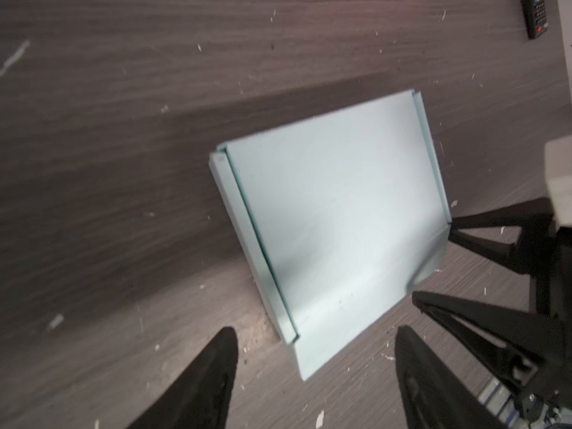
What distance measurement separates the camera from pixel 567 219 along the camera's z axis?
0.346 ft

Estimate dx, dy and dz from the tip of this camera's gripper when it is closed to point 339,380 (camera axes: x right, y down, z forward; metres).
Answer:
(0.032, 0.075, 0.093)

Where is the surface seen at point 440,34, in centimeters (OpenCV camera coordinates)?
(16.5, -18.0, 23.4)

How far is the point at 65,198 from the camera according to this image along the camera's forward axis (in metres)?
0.130

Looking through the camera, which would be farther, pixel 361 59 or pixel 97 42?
pixel 361 59

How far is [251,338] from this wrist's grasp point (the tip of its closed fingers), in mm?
80

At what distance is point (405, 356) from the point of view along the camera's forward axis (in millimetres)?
82

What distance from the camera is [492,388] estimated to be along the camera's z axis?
0.876 feet

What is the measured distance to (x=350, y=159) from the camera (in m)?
0.139

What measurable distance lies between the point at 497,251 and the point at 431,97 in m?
0.151

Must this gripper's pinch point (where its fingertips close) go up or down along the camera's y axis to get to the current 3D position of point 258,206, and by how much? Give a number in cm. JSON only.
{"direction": "up", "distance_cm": 5.1}

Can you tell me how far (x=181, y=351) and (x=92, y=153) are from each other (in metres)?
0.111

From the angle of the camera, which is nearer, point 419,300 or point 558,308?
point 558,308

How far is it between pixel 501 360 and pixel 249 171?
0.181m

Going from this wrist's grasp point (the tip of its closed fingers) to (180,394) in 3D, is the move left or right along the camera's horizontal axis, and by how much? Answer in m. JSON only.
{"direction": "left", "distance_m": 0.038}

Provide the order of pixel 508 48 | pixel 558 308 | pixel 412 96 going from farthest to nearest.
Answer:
pixel 508 48, pixel 412 96, pixel 558 308

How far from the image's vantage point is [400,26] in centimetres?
21.2

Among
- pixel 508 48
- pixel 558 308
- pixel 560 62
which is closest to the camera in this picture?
pixel 558 308

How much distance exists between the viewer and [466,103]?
25.0 centimetres

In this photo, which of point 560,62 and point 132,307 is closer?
point 132,307

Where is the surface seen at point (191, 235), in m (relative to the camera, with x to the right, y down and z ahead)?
(-0.055, 0.011, 0.150)

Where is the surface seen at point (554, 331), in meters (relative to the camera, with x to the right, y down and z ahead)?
(0.132, 0.054, 0.106)

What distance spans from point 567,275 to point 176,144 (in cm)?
23.0

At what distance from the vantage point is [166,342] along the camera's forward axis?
146mm

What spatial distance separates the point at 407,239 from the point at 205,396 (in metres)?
0.139

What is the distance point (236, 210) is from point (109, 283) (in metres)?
0.080

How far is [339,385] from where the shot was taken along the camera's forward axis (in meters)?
0.189
